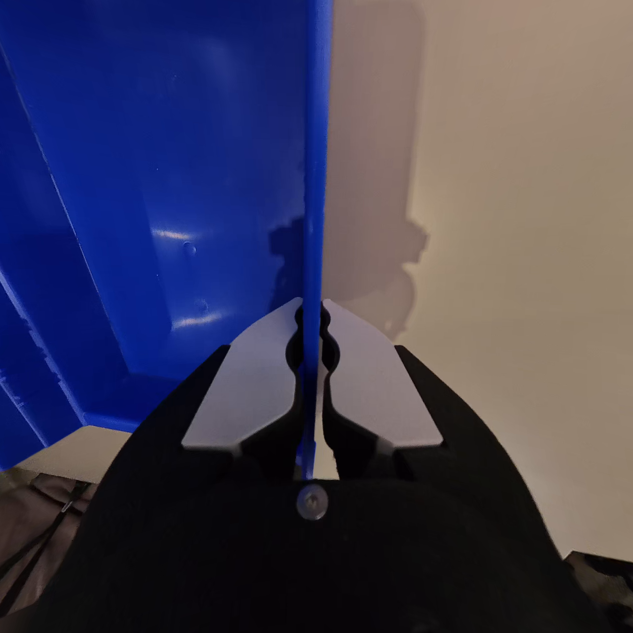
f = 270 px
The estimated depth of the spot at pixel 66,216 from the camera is 187 millimeters.
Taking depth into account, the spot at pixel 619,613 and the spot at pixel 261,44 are 2755 millimeters apart.
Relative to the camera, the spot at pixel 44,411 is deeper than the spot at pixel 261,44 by 67 millimeters.
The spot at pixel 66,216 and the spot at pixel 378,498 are 255 millimeters apart.
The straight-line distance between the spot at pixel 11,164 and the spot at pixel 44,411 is 163 millimeters.
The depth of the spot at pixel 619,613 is 1444 millimeters.
